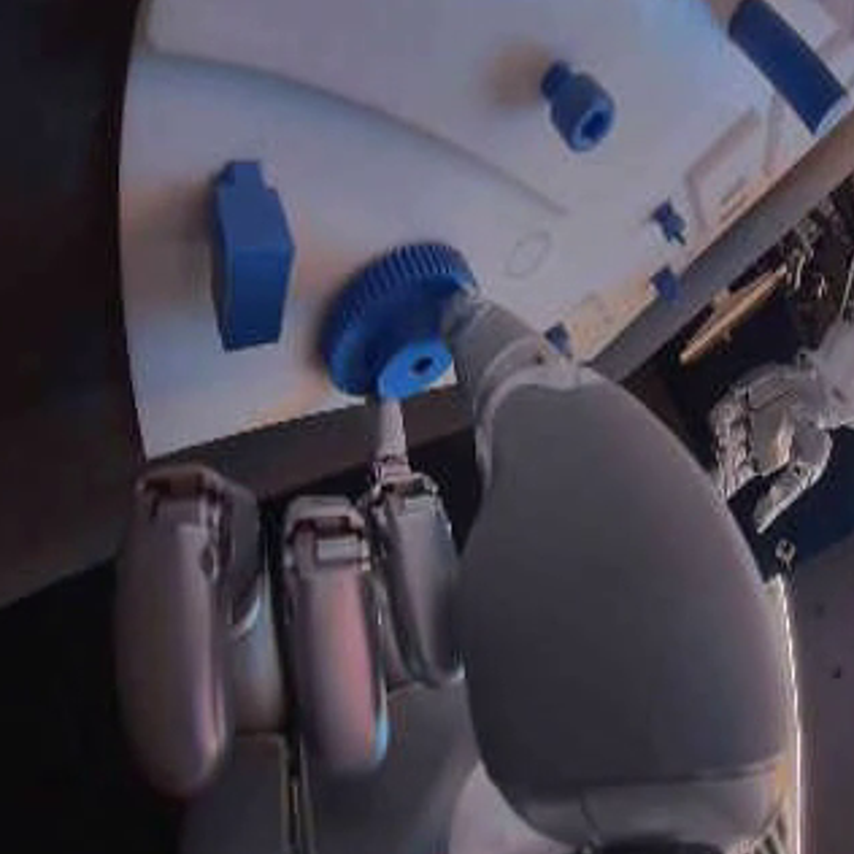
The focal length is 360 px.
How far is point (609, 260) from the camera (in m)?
0.203
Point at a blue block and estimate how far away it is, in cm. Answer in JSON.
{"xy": [252, 249], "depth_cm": 5.0}
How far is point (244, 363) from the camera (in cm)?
10.1
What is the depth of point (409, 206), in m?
0.092
